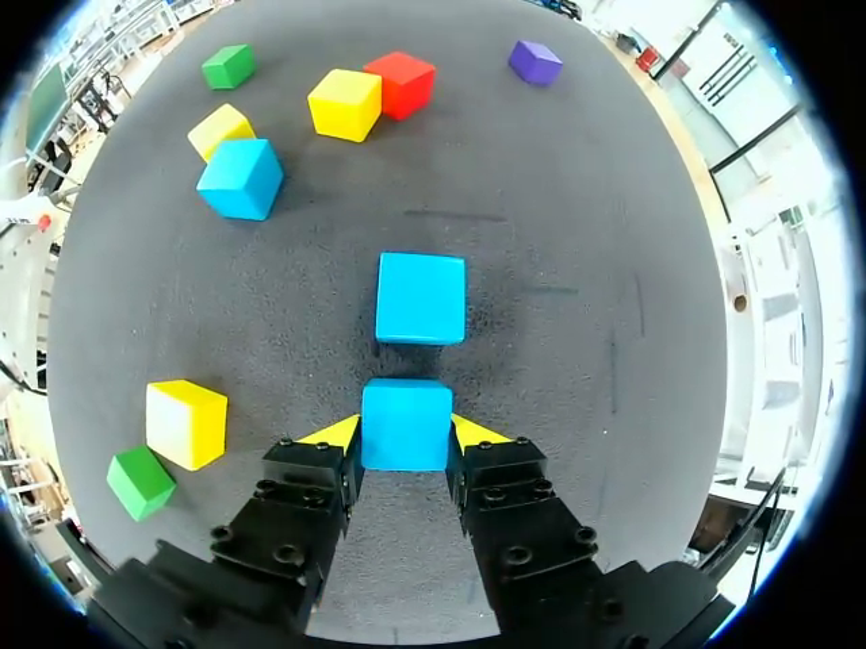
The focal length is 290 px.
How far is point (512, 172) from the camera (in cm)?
14.3
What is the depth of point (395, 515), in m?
0.110
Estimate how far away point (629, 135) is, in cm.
17.1
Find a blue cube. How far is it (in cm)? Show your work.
Pixel: (406, 413)
Edges: (361, 425), (451, 425)
Apparent size = 451 - 361 = 90 px
Actual size ~ 2.9 cm
Distance from the camera = focal length * actual size / apparent size = 290 * 2.9 / 90 = 9.3 cm
